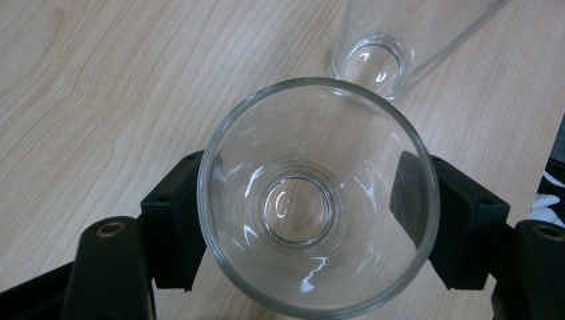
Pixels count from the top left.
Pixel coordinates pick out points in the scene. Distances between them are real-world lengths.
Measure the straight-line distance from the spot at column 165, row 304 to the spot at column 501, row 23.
299 mm.
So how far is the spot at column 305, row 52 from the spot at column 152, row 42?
110 mm.
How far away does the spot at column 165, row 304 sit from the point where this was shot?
170 mm.
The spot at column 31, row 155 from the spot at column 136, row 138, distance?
69 mm.
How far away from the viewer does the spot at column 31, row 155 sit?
187 mm.
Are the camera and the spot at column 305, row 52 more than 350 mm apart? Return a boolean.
False
